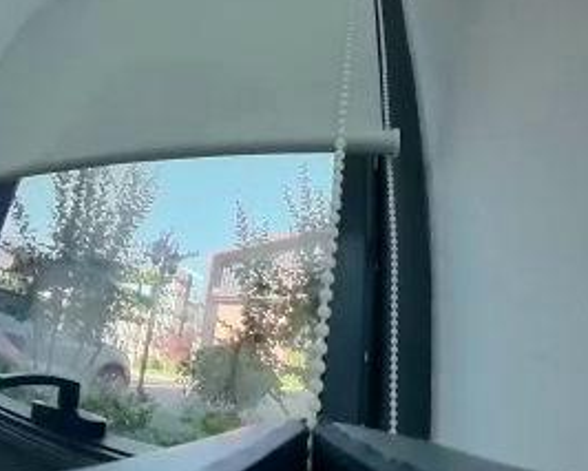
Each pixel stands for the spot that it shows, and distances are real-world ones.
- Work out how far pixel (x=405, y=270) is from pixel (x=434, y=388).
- Roughly 90mm in a straight line.
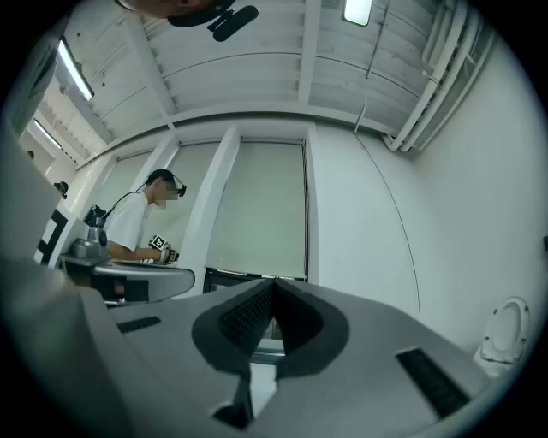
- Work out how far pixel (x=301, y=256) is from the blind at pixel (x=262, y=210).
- Roughly 452mm in a straight line.
